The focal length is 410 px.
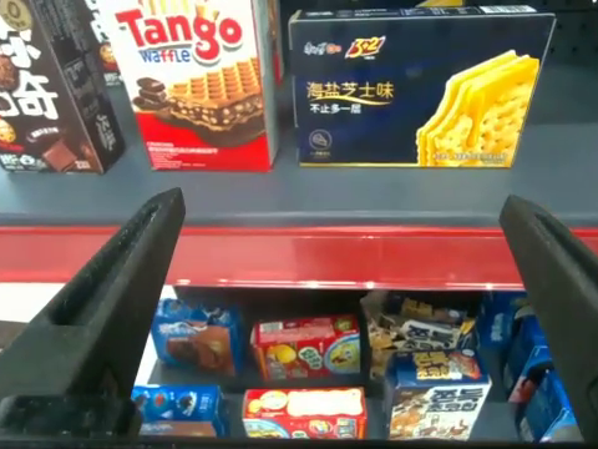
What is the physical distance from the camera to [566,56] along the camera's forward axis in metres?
0.47

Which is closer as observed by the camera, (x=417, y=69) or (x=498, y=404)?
(x=417, y=69)

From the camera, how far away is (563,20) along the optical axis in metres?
0.45

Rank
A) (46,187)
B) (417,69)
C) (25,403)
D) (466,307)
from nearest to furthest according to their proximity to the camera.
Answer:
(25,403), (417,69), (46,187), (466,307)

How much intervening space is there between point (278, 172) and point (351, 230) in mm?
84

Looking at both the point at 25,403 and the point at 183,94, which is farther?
the point at 183,94

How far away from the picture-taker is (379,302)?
55.2 cm

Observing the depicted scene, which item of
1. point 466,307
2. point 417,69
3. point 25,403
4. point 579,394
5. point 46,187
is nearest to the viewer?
point 25,403

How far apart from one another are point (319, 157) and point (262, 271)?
0.10 metres

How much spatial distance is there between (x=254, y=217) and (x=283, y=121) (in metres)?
0.14

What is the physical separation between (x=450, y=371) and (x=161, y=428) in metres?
0.36

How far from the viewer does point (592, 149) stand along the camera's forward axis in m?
0.32

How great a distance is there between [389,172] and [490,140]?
7.5 centimetres

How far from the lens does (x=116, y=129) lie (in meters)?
0.34

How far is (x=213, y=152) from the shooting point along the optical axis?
0.31m

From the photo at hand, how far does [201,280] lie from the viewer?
0.929 ft

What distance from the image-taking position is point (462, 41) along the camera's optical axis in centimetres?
25.3

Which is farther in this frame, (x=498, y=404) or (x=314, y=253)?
(x=498, y=404)

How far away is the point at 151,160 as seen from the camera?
1.065ft

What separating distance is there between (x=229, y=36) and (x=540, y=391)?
52.3 cm

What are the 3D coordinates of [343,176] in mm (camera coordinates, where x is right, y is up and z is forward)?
(34, 36, 309)

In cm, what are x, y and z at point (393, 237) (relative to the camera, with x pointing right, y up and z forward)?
(6.1, -0.8, 26.1)

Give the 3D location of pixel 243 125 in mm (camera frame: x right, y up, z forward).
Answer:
(-39, 70, 293)
